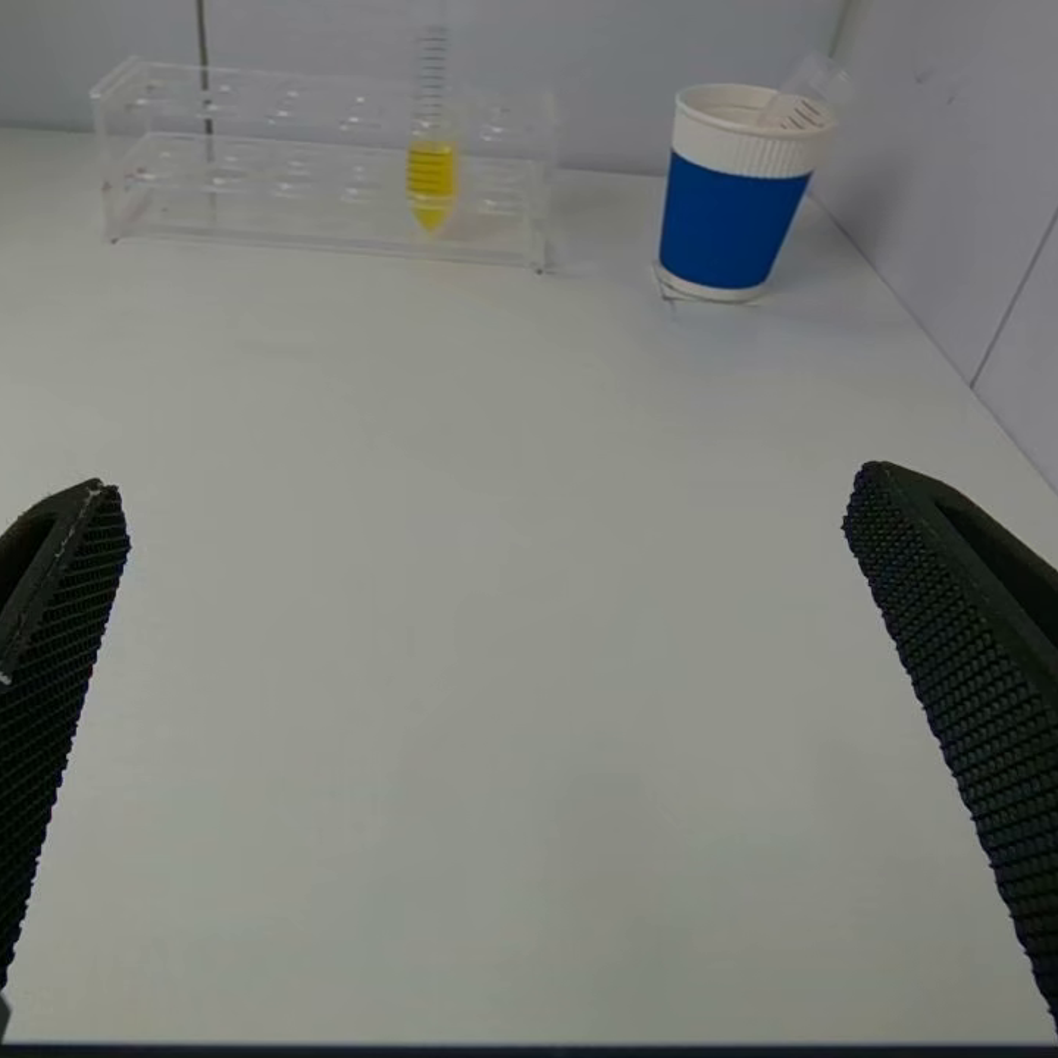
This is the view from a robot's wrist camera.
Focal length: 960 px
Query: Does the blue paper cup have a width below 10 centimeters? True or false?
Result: true
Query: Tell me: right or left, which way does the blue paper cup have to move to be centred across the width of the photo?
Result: left
